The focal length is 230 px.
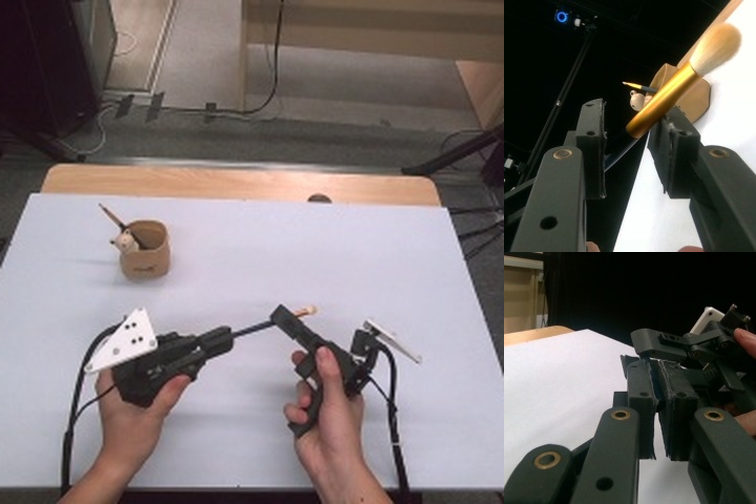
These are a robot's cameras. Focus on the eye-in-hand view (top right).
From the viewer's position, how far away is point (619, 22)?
1.293 metres

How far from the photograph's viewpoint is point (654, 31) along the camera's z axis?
4.436 ft

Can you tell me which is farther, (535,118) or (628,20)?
(628,20)

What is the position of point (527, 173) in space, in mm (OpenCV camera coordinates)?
(-483, 225, 1039)

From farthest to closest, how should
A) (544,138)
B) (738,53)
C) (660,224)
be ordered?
(544,138)
(660,224)
(738,53)

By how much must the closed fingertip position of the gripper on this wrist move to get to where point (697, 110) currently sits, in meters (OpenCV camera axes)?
(0.096, -0.028, 0.221)

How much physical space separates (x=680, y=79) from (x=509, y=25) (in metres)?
1.313

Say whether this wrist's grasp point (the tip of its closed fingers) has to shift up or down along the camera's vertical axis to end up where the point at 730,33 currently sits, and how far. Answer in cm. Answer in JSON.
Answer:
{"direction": "up", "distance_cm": 3.6}

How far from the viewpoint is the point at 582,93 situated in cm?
121.8

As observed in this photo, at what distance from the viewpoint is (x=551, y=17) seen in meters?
1.198

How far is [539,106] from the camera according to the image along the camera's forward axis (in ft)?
3.704

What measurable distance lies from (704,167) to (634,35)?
1389 mm

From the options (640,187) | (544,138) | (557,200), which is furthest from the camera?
(544,138)

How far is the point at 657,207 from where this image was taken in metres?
0.368

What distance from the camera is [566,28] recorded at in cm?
121.0

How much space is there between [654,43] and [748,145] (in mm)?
1261

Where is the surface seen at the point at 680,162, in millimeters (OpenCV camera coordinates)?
(18, 13, 82)

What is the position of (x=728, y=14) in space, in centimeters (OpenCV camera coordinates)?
(18.6, -21.3, 44.8)

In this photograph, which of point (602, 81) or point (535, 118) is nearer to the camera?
point (535, 118)

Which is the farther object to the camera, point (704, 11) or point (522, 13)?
point (704, 11)

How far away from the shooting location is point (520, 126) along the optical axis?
1081 millimetres

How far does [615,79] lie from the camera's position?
1.294 metres

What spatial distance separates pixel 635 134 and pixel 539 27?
128.9 cm

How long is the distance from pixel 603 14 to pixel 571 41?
0.242 meters

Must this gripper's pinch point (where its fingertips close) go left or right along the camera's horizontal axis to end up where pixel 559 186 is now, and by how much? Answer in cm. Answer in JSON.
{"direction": "left", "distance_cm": 1.8}

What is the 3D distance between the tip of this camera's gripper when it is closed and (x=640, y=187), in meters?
0.401
